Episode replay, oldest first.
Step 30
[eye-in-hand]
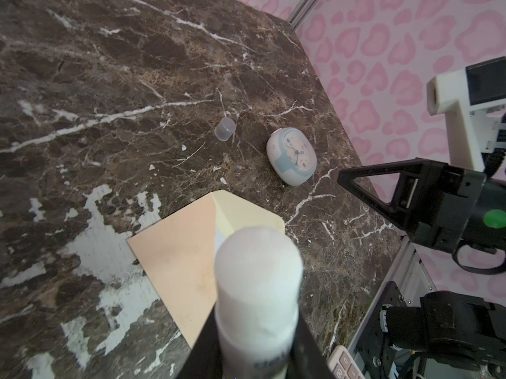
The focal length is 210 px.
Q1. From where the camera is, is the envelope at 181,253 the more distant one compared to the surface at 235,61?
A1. no

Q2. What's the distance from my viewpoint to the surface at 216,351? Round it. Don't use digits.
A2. seven centimetres

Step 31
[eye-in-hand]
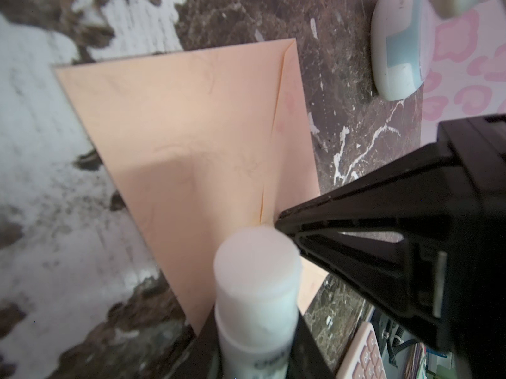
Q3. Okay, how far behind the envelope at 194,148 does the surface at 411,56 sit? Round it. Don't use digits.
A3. eleven centimetres

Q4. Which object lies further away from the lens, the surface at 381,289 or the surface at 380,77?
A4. the surface at 380,77

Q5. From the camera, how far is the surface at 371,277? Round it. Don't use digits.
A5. ten centimetres

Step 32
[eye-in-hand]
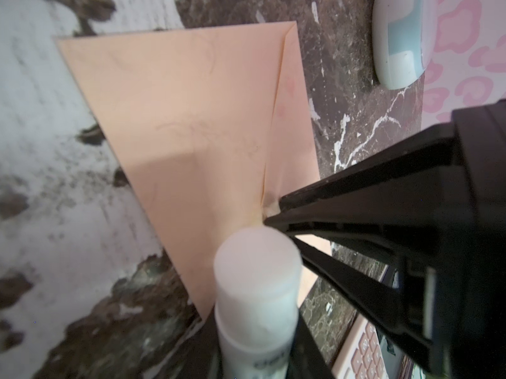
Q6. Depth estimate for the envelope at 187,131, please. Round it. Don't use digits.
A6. eight centimetres

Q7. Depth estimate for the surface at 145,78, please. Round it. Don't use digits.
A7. seven centimetres

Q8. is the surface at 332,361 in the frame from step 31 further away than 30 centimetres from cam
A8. no

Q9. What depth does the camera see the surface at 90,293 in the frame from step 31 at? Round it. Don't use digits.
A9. six centimetres

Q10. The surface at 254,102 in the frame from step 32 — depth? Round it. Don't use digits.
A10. ten centimetres

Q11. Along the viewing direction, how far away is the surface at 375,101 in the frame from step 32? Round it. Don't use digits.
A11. twenty-three centimetres

